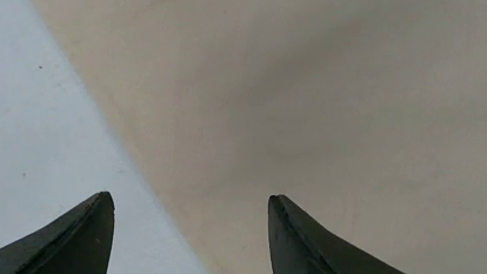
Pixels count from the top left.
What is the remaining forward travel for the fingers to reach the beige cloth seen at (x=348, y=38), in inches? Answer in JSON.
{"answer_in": 5.3}
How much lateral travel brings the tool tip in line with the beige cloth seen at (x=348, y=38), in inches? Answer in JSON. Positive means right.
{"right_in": 3.3}
